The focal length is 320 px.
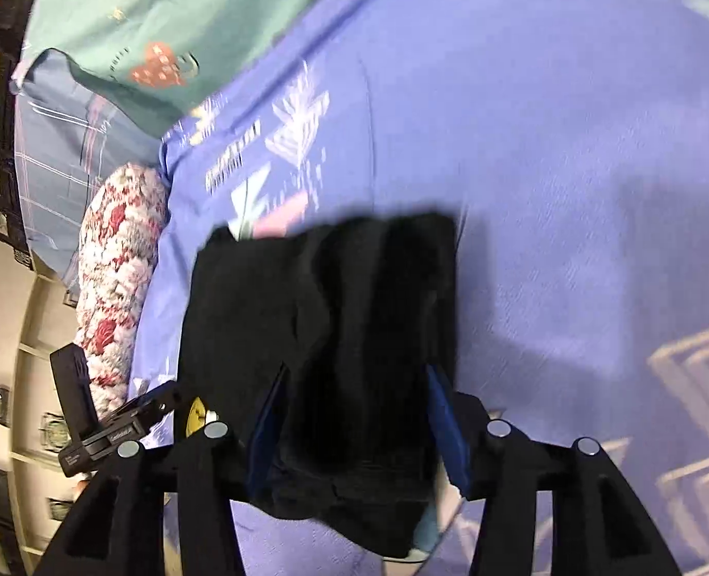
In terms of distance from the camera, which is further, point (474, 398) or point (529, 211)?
point (529, 211)

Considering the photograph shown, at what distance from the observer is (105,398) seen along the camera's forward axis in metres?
0.486

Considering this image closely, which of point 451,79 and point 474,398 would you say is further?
point 451,79

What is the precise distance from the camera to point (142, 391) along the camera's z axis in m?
0.498

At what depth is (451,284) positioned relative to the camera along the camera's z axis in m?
0.149

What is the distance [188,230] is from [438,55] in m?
0.478

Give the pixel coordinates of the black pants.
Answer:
(321, 324)

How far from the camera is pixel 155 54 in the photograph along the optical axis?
41.9 centimetres

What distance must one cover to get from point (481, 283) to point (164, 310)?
21.45 inches

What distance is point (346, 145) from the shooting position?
0.272m

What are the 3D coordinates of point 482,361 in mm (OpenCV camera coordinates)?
(61, 35, 141)

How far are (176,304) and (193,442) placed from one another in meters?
0.470

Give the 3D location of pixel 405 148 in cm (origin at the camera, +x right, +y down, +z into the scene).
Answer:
(3.8, -10.5, 22.2)

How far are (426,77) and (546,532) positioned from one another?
1.040ft

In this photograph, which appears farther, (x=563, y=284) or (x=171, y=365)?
(x=171, y=365)

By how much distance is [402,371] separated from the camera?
0.434ft

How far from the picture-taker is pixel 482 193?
0.168 m

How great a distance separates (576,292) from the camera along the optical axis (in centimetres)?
11.9
